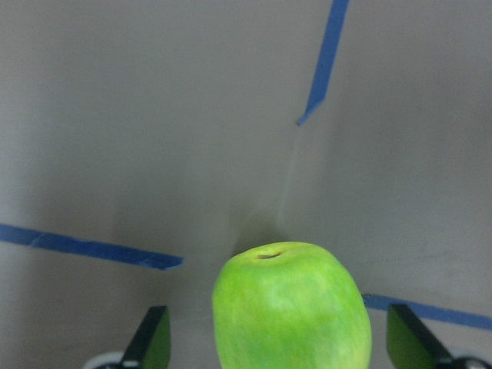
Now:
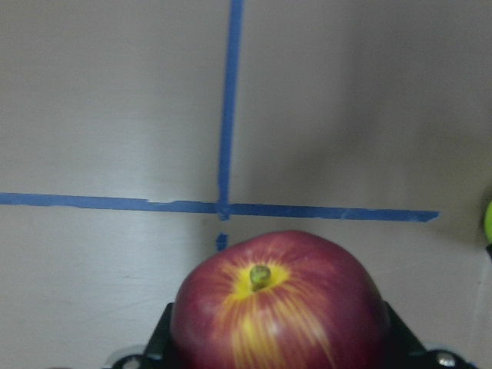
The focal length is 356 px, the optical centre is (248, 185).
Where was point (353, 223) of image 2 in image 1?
[50, 254]
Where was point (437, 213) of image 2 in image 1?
[178, 259]
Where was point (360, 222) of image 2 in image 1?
[62, 255]
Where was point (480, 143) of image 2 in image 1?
[248, 171]
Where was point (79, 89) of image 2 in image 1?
out of view
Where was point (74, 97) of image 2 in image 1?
out of view
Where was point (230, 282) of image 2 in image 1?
moved
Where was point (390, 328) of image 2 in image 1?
on the gripper
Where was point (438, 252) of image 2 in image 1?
[176, 315]
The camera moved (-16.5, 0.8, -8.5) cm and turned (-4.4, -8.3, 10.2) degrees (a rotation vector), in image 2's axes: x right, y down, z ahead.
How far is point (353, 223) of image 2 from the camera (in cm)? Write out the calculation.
Same point in image 1: (50, 254)
Lens distortion: small
Without the rotation = (50, 254) rotated by (4.4, 8.3, -10.2) degrees = (126, 250)
Disparity in x = 126 − 353 = -227 px
Pixels from centre = 126 − 248 = -122 px
Depth = (focal length × move right − pixels from centre × move ahead) / disparity = (356 × (-16.5) − (-122) × (-8.5)) / (-227) = (-5874 − 1037) / (-227) = -6911 / (-227) = 30.4 cm
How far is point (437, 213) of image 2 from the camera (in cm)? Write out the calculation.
Same point in image 1: (178, 259)
Lens distortion: small
Without the rotation = (178, 259) rotated by (4.4, 8.3, -10.2) degrees = (242, 236)
Disparity in x = 242 − 437 = -195 px
Pixels from centre = 242 − 248 = -6 px
Depth = (focal length × move right − pixels from centre × move ahead) / disparity = (356 × (-16.5) − (-6) × (-8.5)) / (-195) = (-5874 − 51) / (-195) = -5925 / (-195) = 30.4 cm
